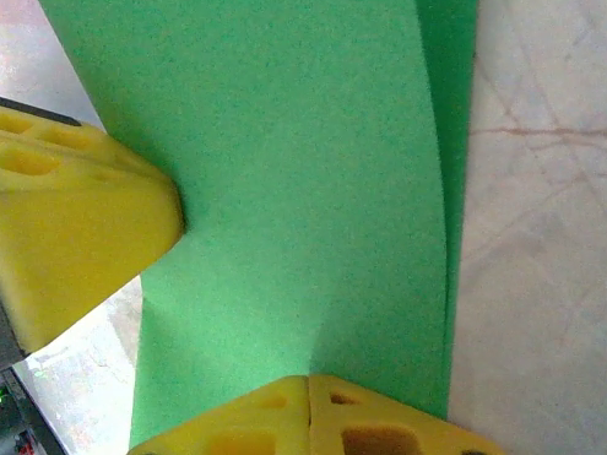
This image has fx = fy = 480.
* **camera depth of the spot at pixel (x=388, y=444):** 7 centimeters
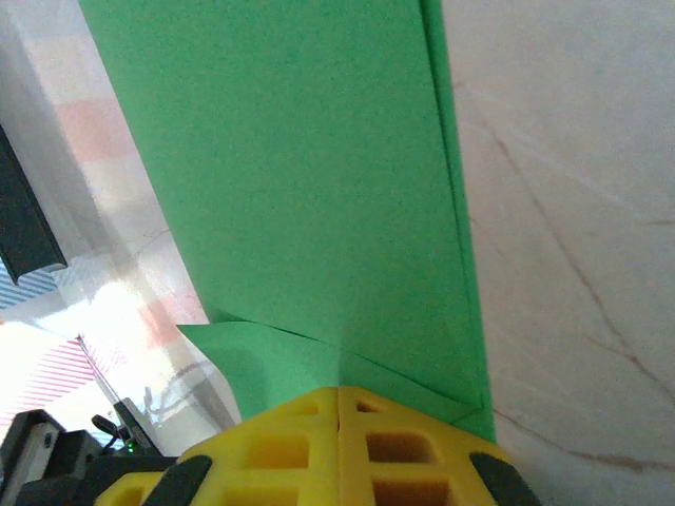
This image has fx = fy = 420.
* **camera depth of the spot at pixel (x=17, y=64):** 22 centimeters
